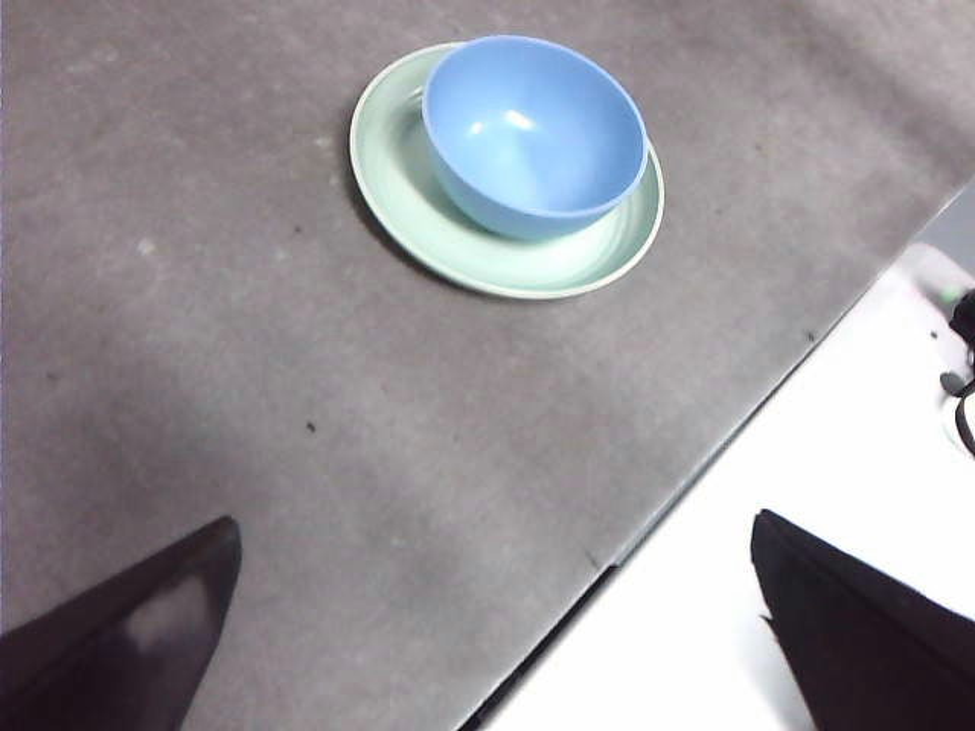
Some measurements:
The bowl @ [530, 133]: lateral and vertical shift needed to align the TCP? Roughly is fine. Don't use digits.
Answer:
right by one inch; up by two inches
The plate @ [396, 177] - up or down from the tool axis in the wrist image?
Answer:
up
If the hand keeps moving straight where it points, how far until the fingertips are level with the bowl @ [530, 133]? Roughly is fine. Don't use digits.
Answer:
fifteen inches
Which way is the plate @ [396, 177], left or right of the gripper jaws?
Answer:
left
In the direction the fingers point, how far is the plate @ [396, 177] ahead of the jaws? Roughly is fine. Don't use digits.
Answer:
thirteen inches
